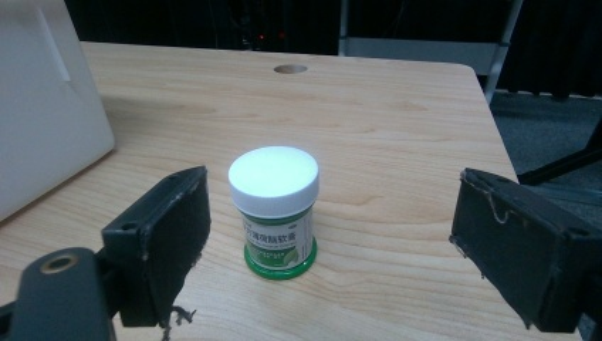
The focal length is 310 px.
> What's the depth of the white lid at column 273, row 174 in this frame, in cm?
13.4
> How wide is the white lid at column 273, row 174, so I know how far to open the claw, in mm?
37
